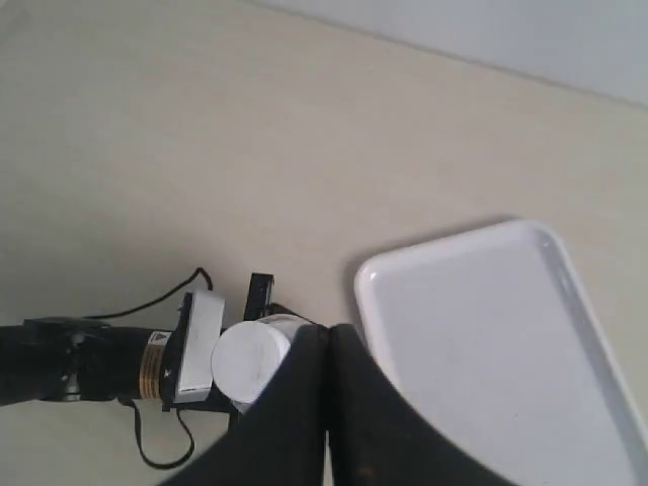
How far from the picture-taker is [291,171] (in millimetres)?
552

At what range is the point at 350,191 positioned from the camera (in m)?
0.530

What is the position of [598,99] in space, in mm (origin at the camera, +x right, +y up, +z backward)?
(288, 129, -524)

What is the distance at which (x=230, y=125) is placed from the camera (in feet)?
1.932

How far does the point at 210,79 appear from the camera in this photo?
0.619 metres

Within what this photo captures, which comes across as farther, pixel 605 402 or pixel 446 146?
pixel 446 146

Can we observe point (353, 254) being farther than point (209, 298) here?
Yes

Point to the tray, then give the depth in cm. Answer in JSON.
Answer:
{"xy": [485, 344], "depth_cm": 45.3}

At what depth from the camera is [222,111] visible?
1.961 feet

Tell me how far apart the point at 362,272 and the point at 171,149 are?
0.908 feet

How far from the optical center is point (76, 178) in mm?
600

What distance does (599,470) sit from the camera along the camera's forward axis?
1.325 feet

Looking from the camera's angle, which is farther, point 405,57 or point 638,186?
point 405,57

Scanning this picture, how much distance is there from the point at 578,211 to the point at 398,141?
0.191 metres

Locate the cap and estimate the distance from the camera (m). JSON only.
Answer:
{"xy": [250, 361], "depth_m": 0.274}

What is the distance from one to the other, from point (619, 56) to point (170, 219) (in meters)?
0.478

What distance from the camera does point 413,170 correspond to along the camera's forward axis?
0.528m

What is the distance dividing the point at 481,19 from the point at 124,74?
43.8 cm

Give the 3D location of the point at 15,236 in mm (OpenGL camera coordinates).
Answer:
(-357, -15, -586)
